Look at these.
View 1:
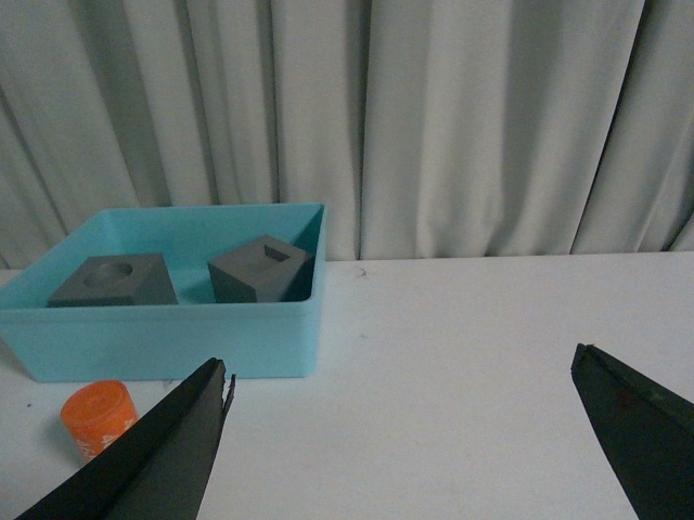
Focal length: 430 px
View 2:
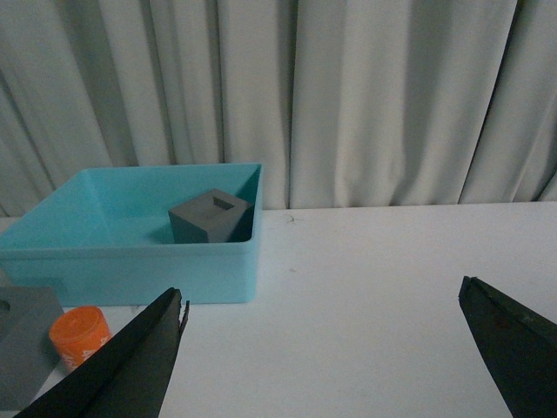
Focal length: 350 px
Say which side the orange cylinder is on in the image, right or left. left
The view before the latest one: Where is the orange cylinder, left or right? left
